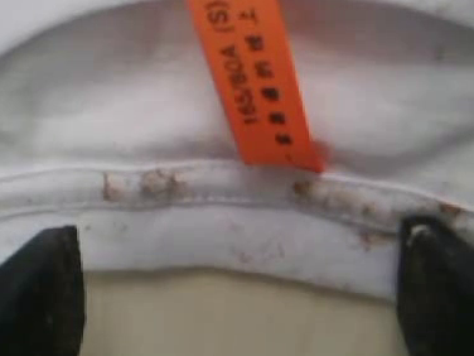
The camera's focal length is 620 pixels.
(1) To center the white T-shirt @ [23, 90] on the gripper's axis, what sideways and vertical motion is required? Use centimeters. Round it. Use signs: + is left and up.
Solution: [+4, +3]
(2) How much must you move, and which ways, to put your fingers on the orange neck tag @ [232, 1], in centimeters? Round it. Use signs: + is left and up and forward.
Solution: [+0, +5, +0]
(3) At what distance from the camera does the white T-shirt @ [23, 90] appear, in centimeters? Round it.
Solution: 12
